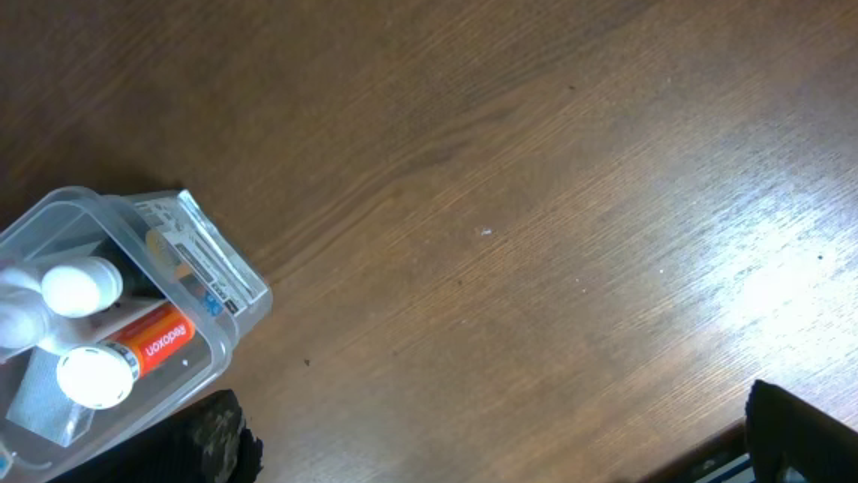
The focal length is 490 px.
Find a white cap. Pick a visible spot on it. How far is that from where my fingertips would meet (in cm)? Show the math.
Where the fingertips would meet: at (474, 418), depth ~ 9.5 cm
White cap: at (81, 285), depth ~ 25.2 cm
Forward = object depth - fingertip depth = 25.2 - 9.5 = 15.7 cm
Right of the fingertips ~ -20.6 cm
Down from the fingertips ~ -1.1 cm
Straight-line distance = sqrt(forward**2 + right**2 + down**2) = sqrt(15.7**2 + (-20.6)**2 + (-1.1)**2) = 25.9 cm
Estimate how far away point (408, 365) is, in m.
0.39
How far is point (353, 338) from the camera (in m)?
0.38
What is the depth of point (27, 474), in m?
0.42
